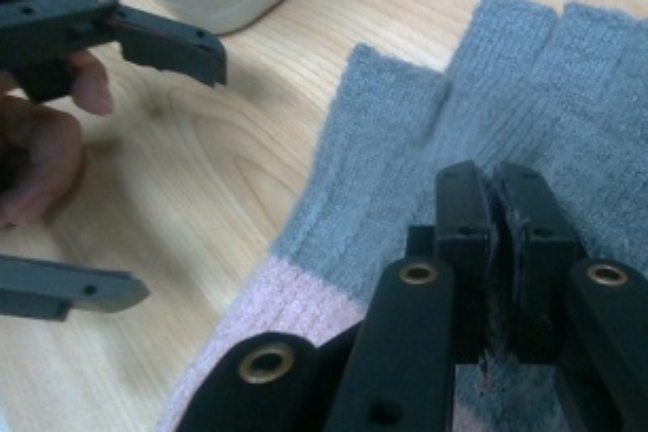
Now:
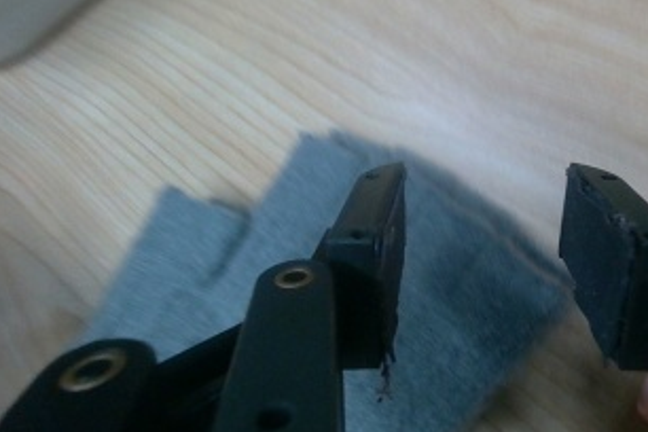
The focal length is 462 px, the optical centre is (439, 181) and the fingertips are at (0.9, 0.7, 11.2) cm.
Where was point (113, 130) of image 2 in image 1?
[326, 86]
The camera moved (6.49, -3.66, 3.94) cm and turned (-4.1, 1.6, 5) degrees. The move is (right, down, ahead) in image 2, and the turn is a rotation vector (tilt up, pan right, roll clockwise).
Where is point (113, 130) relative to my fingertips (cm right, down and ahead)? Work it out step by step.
Same point in image 1: (326, 86)
Lens distortion: small
Without the rotation = (326, 86) rotated by (4.1, -1.6, -5) degrees = (301, 61)
Disparity in x = 301 - 113 = 188 px
Pixels from centre = 301 - 439 = -138 px
Depth = (focal length * move right - pixels from centre * move ahead) / disparity = (462 * 6.49 - (-138) * 3.94) / 188 = (2998.38 - (-543.72)) / 188 = 3542.1 / 188 = 18.8 cm
Right of the camera = (x - centre x) * depth / focal length = (113 - 439) * 18.8 / 462 = -13.3 cm
Down from the camera = (y - centre y) * depth / focal length = (130 - 181) * 18.8 / 462 = -2.1 cm
From the fingertips = (right, down, depth) - fingertips = (-13.3, -2.1, 18.8) - (0.9, 0.7, 11.2) = (-14.2, -2.8, 7.6) cm
Between the fingers? no
